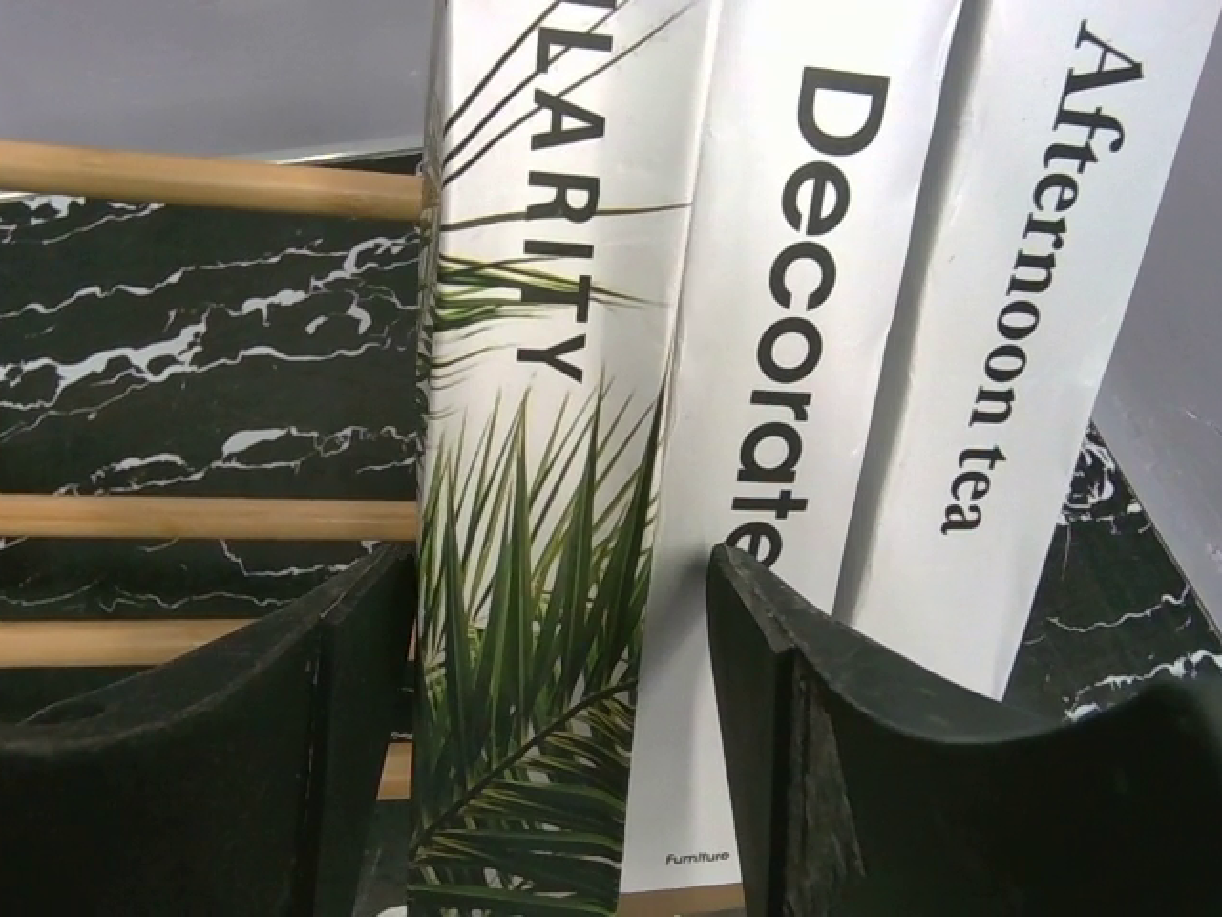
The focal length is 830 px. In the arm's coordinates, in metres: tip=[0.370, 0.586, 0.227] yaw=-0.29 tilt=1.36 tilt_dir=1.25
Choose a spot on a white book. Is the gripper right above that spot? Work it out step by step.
White book: pixel (1072, 81)
Going straight down, the gripper lands at: (555, 564)
Offset right in the image ≈ 0.078 m
Offset up in the image ≈ 0.065 m
Image right, in the arm's axes = (cos(yaw), sin(yaw)) = (cos(-0.29), sin(-0.29)) = (0.958, -0.286)
Image up, in the arm's axes = (-sin(yaw), cos(yaw)) = (0.286, 0.958)
Move = offset right × image right + offset up × image up = 0.078 × (0.958, -0.286) + 0.065 × (0.286, 0.958) = (0.093, 0.040) m
Target = tip + move = (0.370, 0.586) + (0.093, 0.040) = (0.463, 0.626) m
Distance to move = √(0.093² + 0.040²) = 0.101 m
Lined up (within 0.02 m)? 0.101 ≥ 0.02, so no
